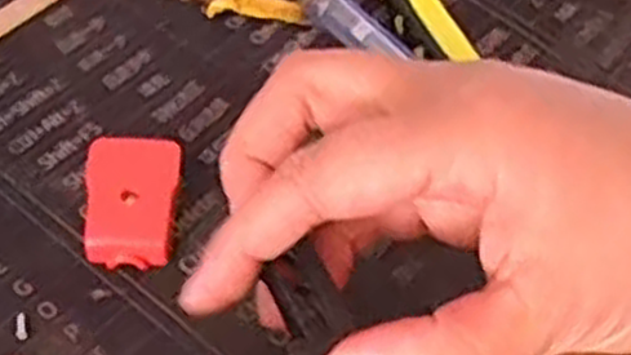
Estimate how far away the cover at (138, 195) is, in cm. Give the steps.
Opposite edges: (138, 137), (139, 270)
True size: about 4.2 cm
Size in pixels = sqrt((139 - 138)^2 + (270 - 137)^2) = 133 px
Focal length: about 1000 px
Distance = focal length * true size / size in pixels = 1000 * 4.2 / 133 = 31.6 cm
